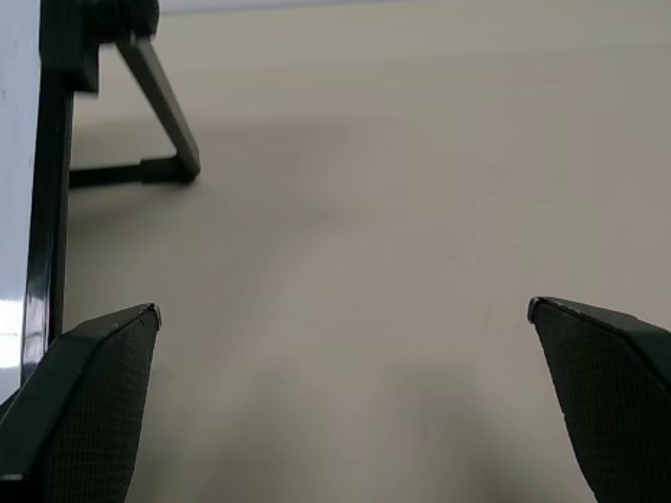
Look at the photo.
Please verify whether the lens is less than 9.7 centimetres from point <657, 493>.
yes

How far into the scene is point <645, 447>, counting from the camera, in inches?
Its depth is about 3 inches.

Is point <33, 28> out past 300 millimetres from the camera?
no

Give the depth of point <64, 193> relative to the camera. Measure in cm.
Maybe 11 centimetres.

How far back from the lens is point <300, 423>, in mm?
Roughly 140 millimetres from the viewpoint.

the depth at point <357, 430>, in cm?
I'd estimate 14 centimetres.

